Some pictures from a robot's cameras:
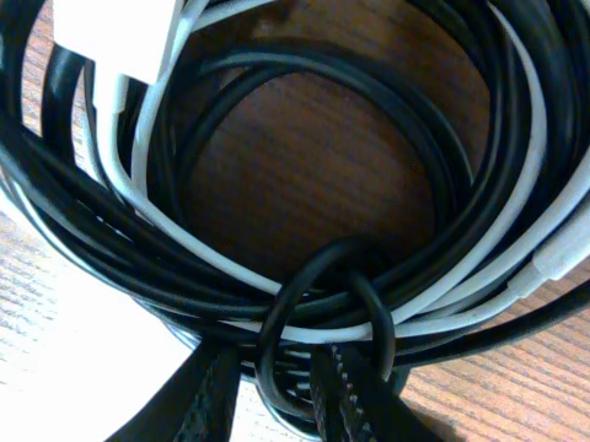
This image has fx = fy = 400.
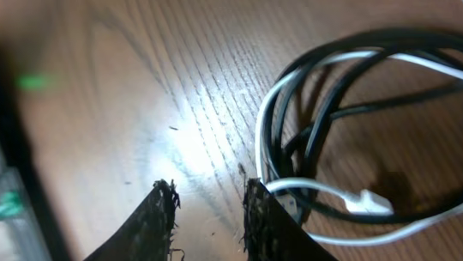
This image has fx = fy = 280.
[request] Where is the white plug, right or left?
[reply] right
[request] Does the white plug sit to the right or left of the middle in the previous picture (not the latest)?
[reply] left
